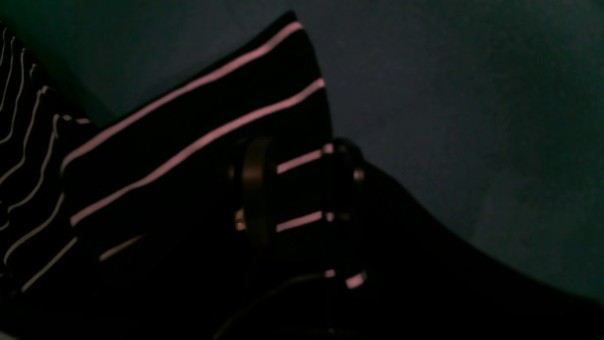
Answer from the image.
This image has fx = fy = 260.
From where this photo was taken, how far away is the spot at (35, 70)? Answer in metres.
around 0.137 metres
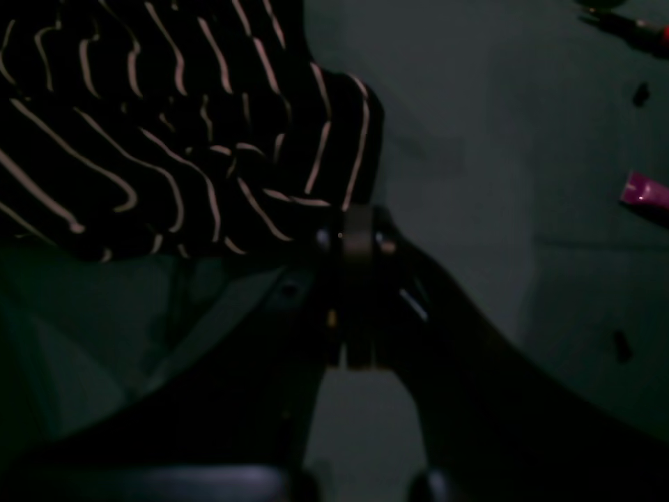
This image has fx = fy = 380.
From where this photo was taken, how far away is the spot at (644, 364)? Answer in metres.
around 0.230 metres
